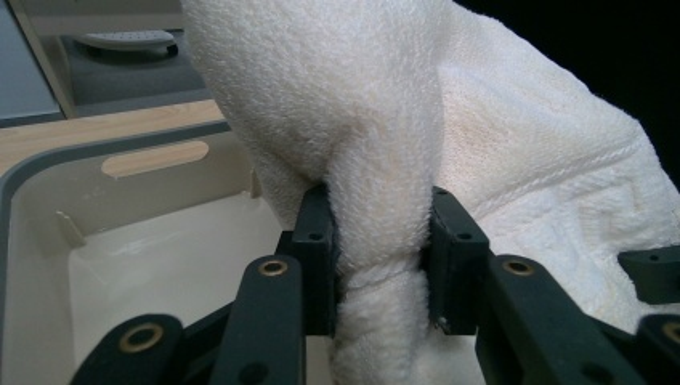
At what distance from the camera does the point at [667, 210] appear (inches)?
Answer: Approximately 5.1 in.
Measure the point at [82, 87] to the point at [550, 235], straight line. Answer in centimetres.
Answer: Just about 173.6 cm.
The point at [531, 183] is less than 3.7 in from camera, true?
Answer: no
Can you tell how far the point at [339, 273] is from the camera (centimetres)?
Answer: About 8.7 cm from the camera.
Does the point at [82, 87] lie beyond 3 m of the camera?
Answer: no
